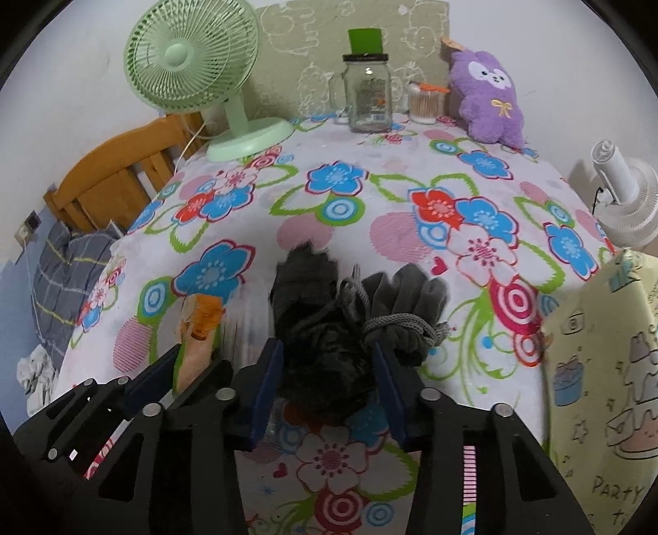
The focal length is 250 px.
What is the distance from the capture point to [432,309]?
132 millimetres

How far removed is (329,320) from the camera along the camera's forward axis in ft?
0.43

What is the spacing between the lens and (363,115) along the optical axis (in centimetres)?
33.4

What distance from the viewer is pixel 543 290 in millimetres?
156

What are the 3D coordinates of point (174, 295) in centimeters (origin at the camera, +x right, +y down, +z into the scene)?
(-14.2, 1.2, 20.5)

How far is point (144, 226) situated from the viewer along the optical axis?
0.29 metres

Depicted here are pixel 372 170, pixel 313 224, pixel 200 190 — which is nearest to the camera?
pixel 313 224

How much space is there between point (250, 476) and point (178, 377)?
0.07 m

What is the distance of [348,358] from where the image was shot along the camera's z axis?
4.56 inches

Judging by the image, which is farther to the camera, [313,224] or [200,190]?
[200,190]

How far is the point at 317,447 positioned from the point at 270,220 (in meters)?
0.21

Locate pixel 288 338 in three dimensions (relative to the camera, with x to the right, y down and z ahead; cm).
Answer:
(-2.0, 2.9, 12.7)

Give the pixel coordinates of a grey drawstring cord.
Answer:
(392,319)

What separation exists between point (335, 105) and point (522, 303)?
50.2cm

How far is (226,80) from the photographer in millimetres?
246

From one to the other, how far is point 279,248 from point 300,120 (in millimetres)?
382

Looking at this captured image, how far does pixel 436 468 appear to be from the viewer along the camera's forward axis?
0.146 feet

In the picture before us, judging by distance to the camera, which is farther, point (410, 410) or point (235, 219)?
point (235, 219)
